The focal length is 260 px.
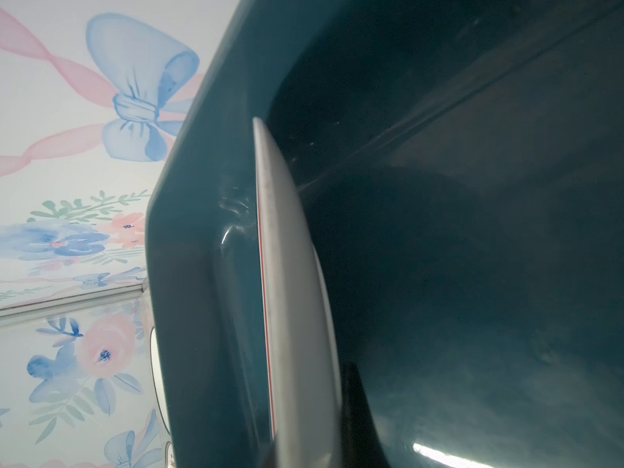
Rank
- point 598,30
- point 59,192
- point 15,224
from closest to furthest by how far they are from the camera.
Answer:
point 598,30
point 59,192
point 15,224

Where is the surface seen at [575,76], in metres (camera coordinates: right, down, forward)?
(0.076, -0.042, 0.074)

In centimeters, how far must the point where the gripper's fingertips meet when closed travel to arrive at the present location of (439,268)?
6.6

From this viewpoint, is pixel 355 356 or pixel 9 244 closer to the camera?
pixel 355 356

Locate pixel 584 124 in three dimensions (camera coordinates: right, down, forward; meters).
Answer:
(0.079, -0.030, 0.074)

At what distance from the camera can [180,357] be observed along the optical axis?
223 mm

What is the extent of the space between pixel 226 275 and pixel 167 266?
1.96 inches

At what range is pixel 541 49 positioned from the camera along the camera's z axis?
0.257 feet

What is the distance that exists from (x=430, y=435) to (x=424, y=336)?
4.3 centimetres

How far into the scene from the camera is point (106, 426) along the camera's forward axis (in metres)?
0.652

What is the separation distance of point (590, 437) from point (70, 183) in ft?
1.316

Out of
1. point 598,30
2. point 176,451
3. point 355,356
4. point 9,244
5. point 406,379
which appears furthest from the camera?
point 9,244

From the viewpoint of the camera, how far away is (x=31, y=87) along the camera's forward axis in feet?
0.573

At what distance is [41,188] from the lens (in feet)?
0.880

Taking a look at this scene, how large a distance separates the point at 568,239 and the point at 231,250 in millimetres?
231

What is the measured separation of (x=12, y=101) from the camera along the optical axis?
0.590 ft

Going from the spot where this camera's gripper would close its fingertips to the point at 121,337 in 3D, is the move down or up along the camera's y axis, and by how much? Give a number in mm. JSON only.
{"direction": "down", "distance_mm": 212}

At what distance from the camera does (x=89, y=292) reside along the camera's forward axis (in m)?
0.682

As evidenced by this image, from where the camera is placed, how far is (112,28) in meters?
0.155

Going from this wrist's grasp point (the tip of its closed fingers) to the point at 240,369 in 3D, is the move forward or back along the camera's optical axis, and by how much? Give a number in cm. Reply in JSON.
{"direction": "forward", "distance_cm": 14.9}

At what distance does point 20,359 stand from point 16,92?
726 millimetres

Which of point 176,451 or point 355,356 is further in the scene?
point 176,451

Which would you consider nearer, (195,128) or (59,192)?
(195,128)

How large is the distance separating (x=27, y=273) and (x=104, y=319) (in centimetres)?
29.7

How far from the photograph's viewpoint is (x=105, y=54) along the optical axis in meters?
0.168

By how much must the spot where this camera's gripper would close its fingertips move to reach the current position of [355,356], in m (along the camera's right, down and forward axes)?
(0.022, 0.015, 0.056)

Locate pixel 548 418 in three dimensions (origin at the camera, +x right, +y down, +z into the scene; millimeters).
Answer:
(82, 60, 89)
